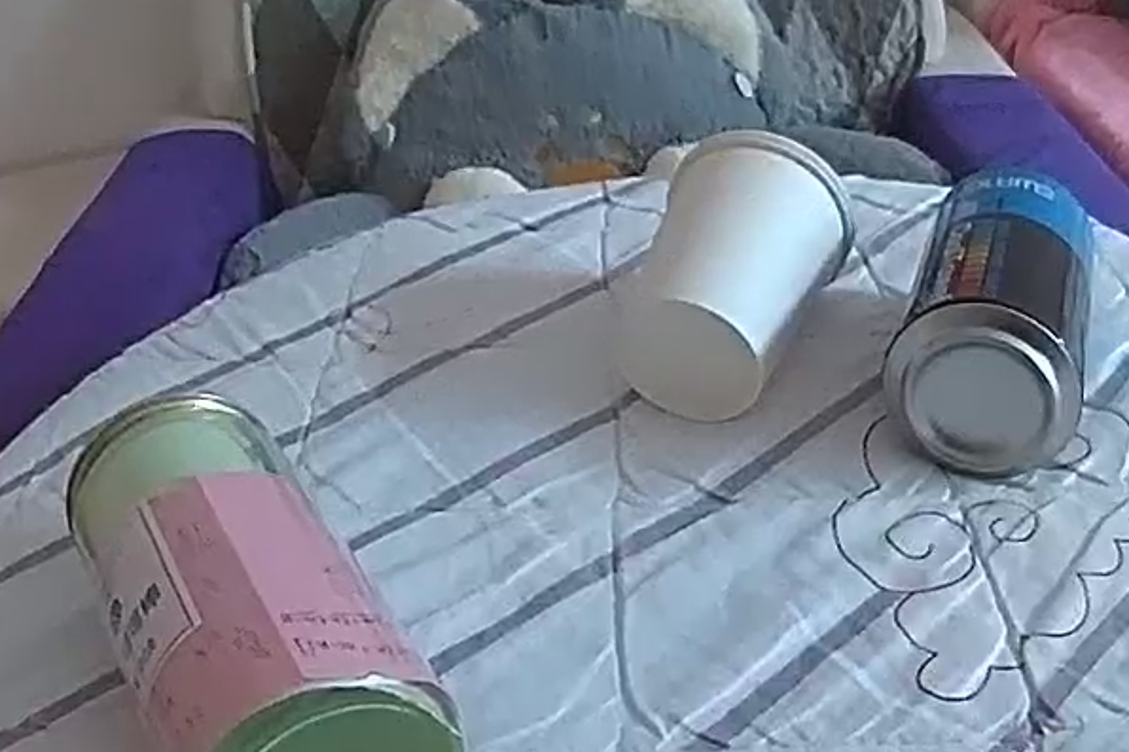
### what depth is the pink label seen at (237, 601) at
~25.9 centimeters

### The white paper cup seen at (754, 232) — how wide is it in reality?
~5.6 centimeters

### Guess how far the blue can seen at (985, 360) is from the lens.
~32.9 centimeters

